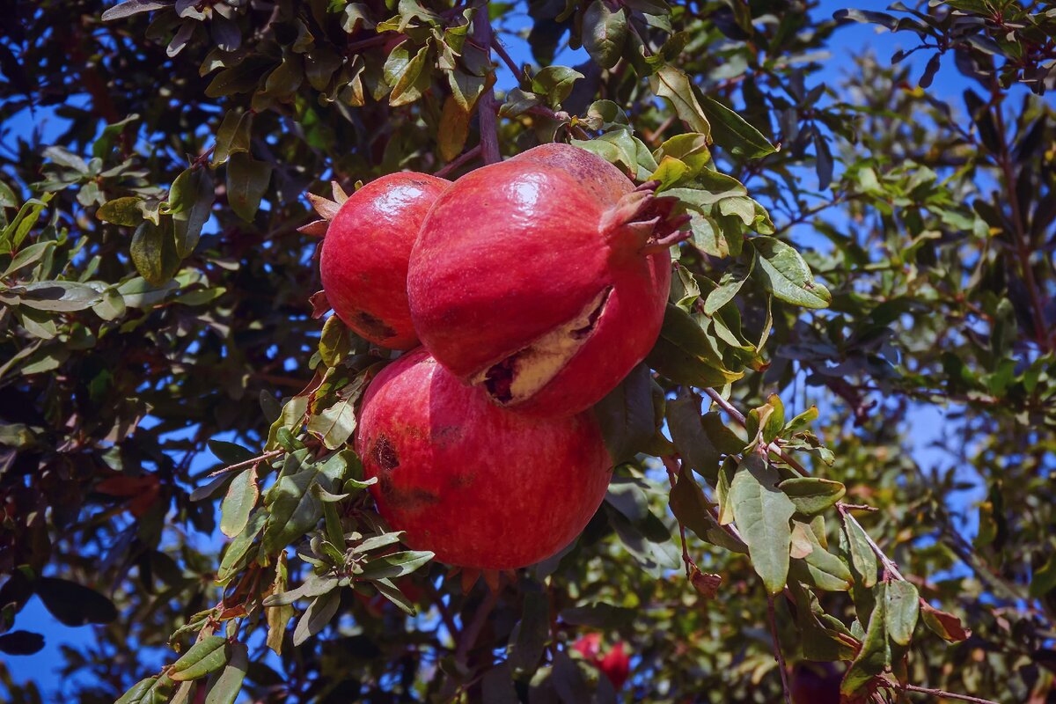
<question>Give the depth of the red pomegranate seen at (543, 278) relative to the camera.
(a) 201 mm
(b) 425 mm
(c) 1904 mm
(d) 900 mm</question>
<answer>(b) 425 mm</answer>
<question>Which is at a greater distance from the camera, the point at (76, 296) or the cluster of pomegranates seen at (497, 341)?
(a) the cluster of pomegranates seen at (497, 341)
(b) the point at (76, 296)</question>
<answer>(b) the point at (76, 296)</answer>
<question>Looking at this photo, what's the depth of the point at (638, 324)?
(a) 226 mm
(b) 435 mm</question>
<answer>(b) 435 mm</answer>
